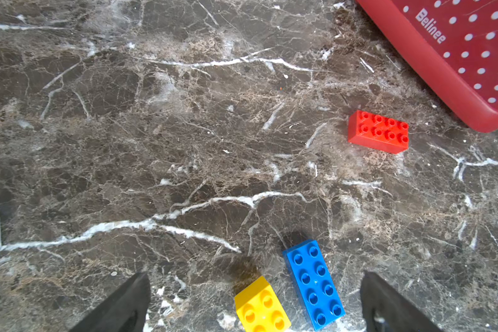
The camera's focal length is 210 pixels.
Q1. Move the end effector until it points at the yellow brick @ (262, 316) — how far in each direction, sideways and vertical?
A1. right: 0.6 centimetres, down: 8.1 centimetres

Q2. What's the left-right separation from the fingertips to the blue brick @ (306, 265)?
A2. right: 4.7 centimetres

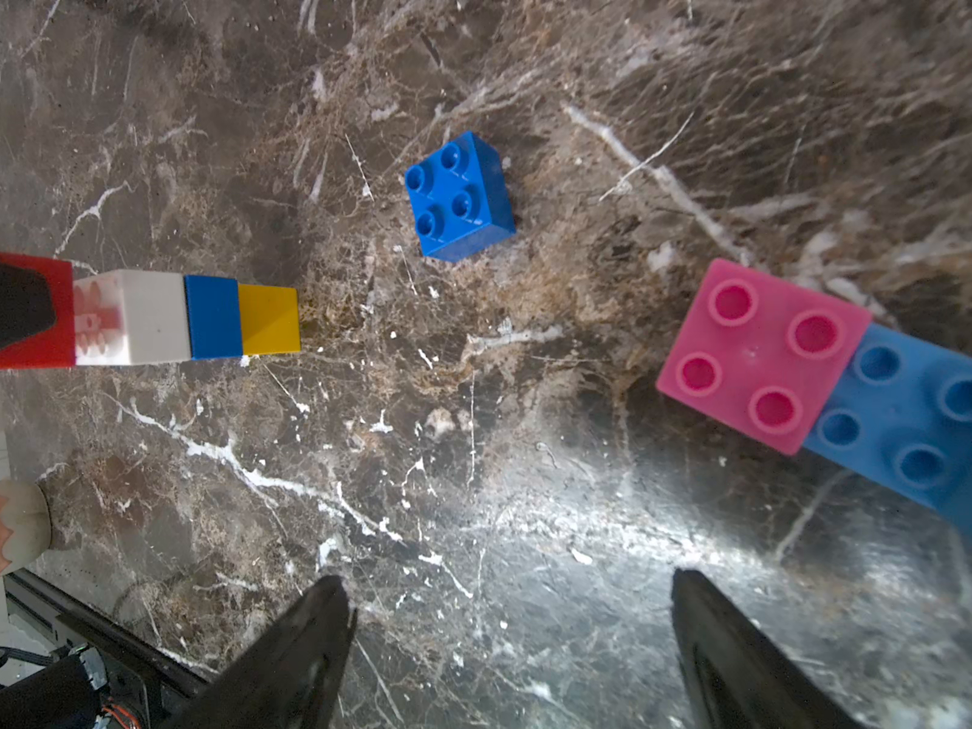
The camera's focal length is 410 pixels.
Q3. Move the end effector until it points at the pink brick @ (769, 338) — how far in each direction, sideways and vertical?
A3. right: 5.5 centimetres, up: 5.3 centimetres

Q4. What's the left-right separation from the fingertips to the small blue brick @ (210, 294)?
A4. left: 12.6 centimetres

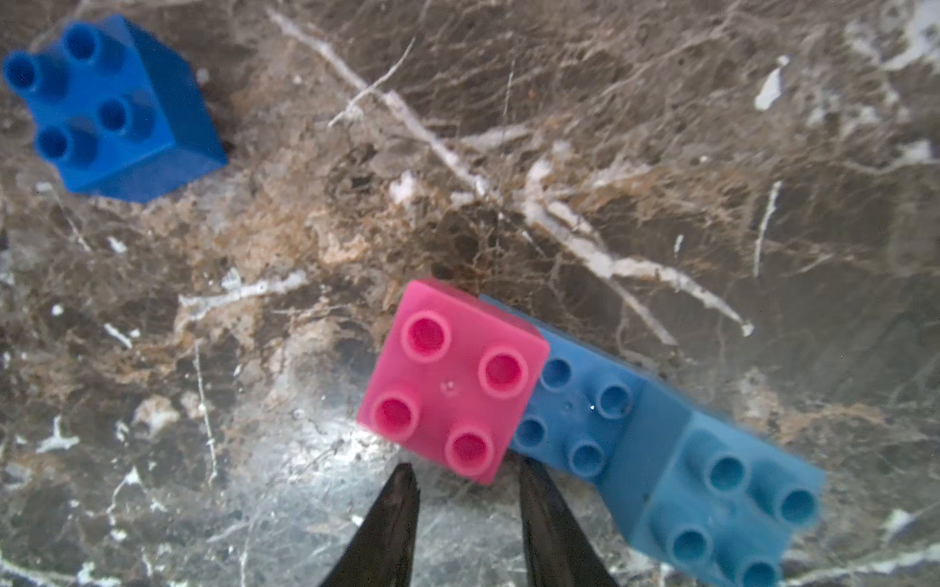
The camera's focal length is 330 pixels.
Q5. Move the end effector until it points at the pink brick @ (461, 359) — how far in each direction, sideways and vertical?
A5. left: 0.2 centimetres, up: 4.5 centimetres

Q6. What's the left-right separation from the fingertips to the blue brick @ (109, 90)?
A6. left: 9.0 centimetres

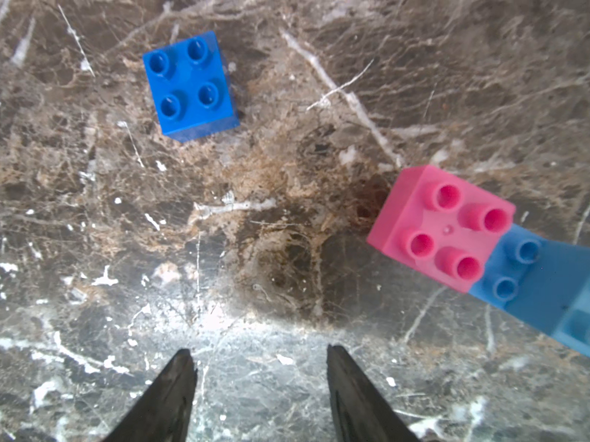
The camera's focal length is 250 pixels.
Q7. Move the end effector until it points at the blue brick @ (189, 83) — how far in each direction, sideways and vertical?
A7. left: 3.0 centimetres, up: 8.9 centimetres

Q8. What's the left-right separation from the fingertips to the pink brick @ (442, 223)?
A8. right: 6.0 centimetres

